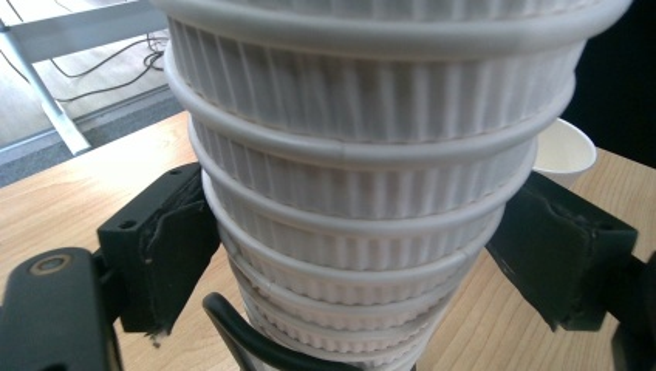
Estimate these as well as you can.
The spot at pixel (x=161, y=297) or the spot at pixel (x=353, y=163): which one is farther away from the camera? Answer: Between the spot at pixel (x=353, y=163) and the spot at pixel (x=161, y=297), the one that lies farther from the camera is the spot at pixel (x=161, y=297).
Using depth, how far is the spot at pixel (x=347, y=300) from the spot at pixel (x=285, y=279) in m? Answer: Measured in 3D, the distance from the spot at pixel (x=347, y=300) to the spot at pixel (x=285, y=279) is 0.012 m.
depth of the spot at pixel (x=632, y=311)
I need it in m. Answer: The distance between the camera and the spot at pixel (x=632, y=311) comes out to 0.062 m.
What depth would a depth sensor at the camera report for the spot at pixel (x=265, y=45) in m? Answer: In this image, the depth of the spot at pixel (x=265, y=45) is roughly 0.036 m.
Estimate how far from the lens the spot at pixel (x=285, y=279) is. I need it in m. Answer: The camera sees the spot at pixel (x=285, y=279) at a depth of 0.064 m.
